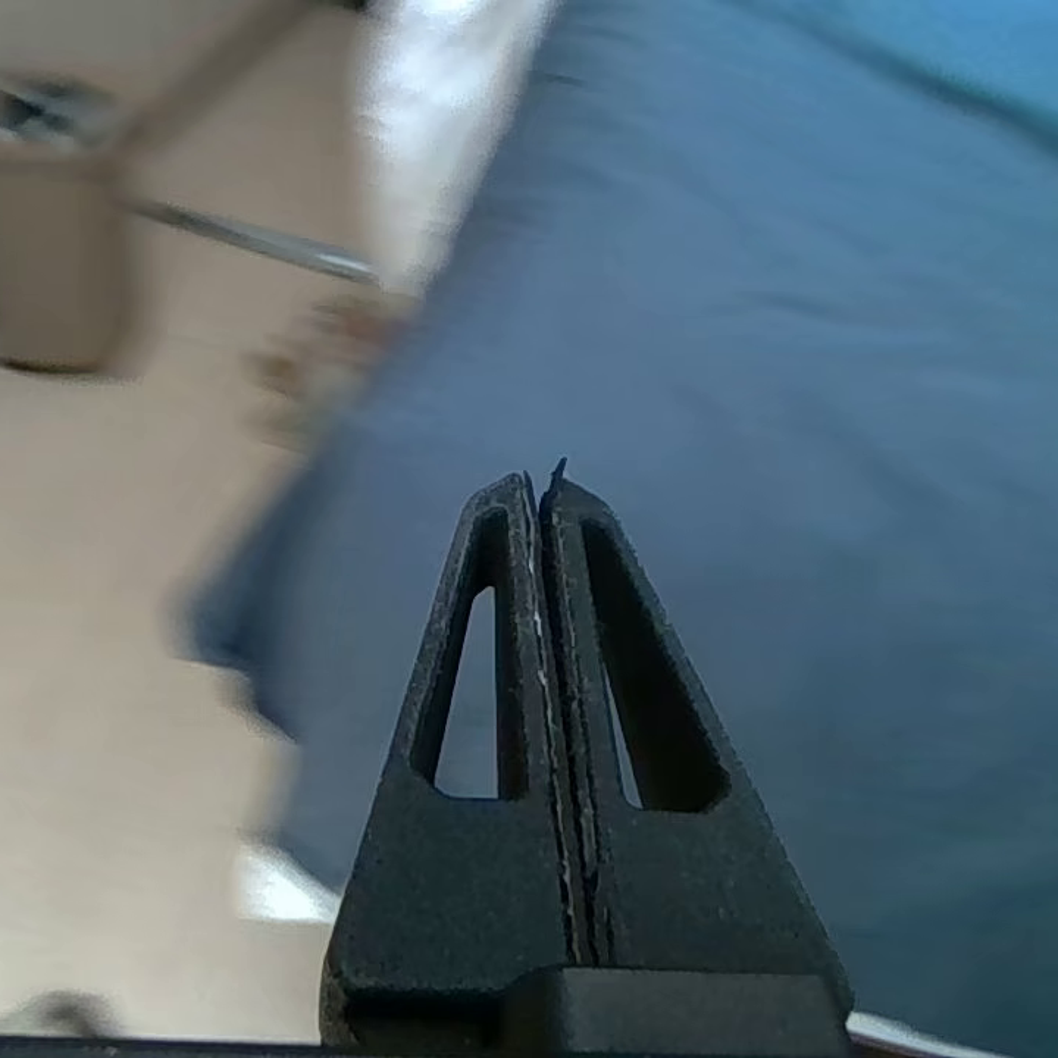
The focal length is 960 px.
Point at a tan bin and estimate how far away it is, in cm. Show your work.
Pixel: (41, 130)
Opposite edges: (38, 72), (38, 369)
Span in pixels = 369 - 72 = 297 px
Real span ~ 28.8 cm
Distance from the camera = focal length * real span / span in pixels = 960 * 28.8 / 297 = 93.1 cm
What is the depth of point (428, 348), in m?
0.322
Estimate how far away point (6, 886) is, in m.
0.665
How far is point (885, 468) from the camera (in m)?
0.317
